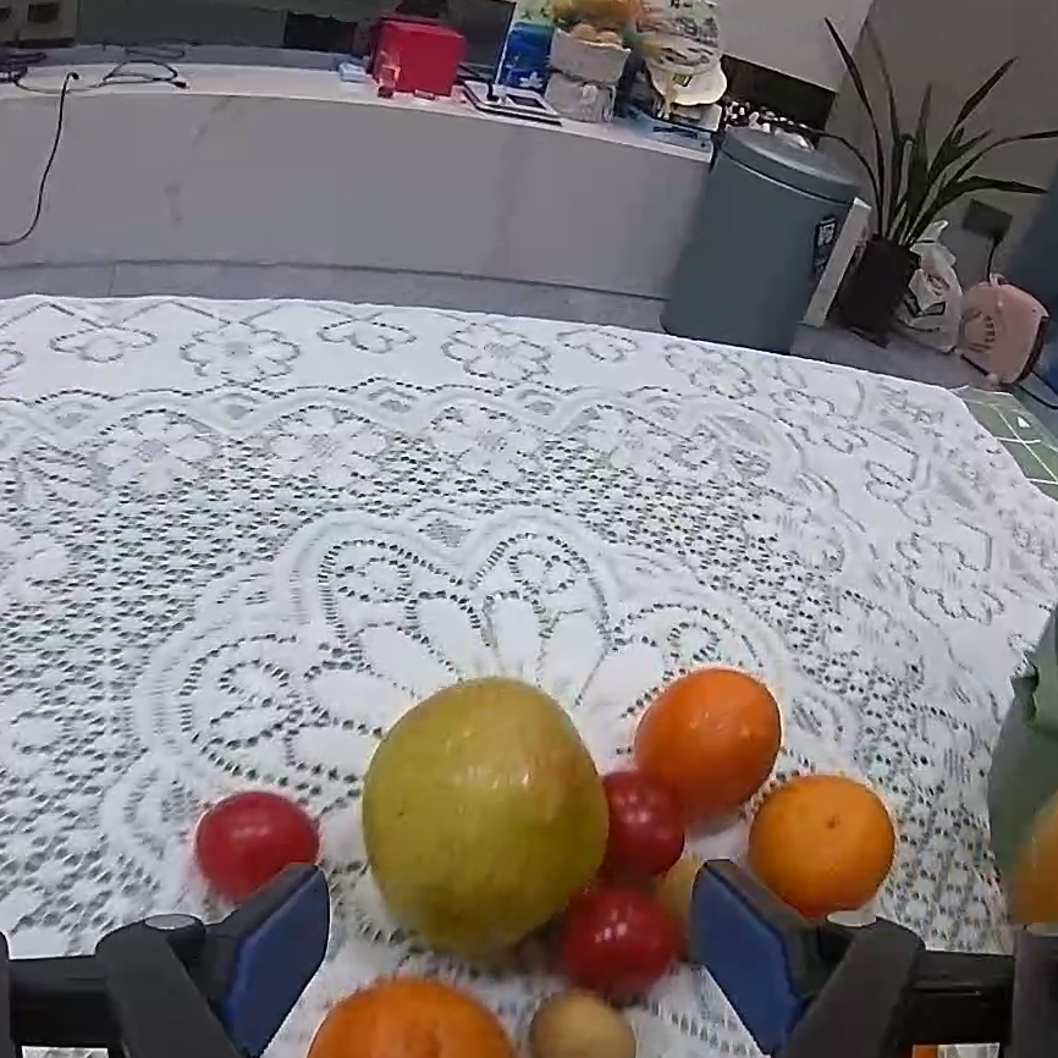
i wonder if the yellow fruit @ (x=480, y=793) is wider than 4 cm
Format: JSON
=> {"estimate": true}
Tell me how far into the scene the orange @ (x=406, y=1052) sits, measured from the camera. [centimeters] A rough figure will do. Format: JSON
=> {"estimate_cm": 18}
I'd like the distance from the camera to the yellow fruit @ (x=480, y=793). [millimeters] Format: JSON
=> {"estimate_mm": 205}
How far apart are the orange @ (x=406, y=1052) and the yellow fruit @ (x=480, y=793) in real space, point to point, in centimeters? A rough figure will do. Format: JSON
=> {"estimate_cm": 6}
